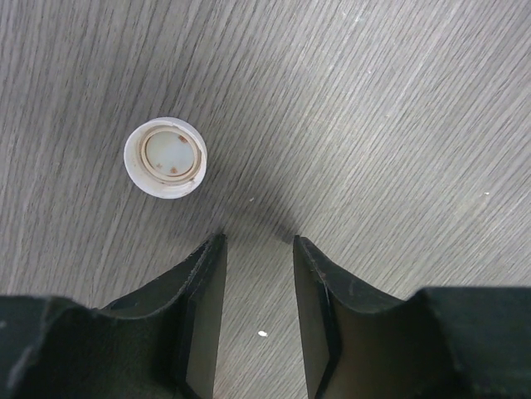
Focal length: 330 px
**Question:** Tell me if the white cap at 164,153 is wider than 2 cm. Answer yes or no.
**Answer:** yes

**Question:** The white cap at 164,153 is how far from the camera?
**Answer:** 13.1 cm

